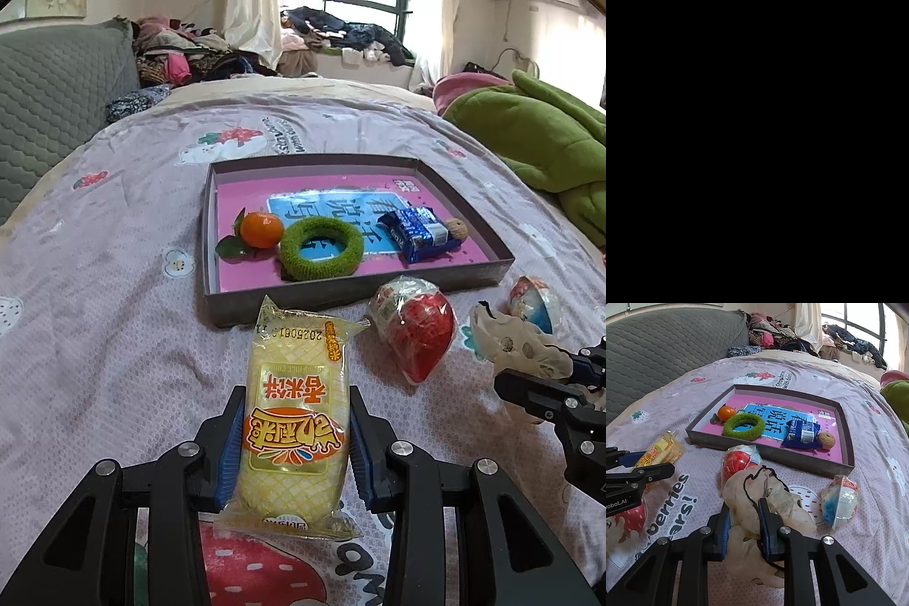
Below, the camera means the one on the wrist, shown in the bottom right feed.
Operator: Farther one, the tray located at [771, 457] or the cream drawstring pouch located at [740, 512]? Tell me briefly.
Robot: I think the tray.
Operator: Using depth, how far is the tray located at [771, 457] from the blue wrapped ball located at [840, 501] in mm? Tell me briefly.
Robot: Just about 123mm.
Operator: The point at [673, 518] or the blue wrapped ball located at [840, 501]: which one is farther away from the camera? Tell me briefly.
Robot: I'd go with the point at [673, 518].
